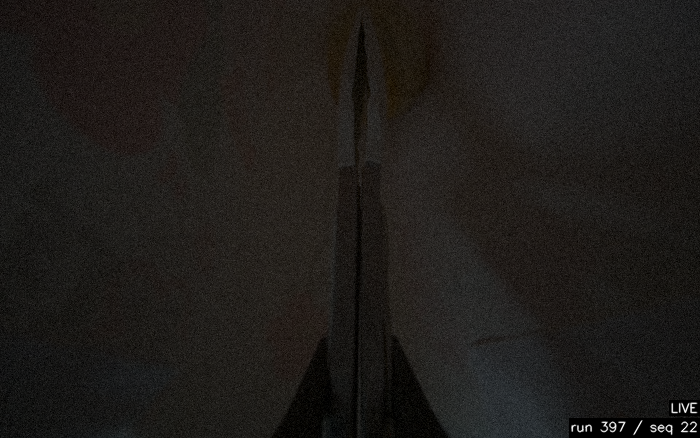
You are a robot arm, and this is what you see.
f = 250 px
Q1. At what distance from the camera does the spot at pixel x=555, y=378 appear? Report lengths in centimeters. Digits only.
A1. 11.2

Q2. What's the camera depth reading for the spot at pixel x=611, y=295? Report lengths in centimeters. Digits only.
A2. 9.7

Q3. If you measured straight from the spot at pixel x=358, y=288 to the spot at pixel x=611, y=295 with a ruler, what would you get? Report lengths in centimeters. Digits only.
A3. 10.3

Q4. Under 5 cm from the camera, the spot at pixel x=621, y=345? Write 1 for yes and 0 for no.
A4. 0

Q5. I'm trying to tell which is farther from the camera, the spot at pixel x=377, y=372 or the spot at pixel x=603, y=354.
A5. spot at pixel x=603, y=354

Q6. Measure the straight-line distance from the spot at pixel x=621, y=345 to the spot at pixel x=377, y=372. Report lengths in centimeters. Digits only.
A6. 10.0

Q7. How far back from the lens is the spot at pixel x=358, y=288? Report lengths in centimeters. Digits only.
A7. 7.8

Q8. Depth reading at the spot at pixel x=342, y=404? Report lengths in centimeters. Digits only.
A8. 6.7

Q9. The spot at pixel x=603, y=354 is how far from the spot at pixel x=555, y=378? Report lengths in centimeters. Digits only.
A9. 2.4

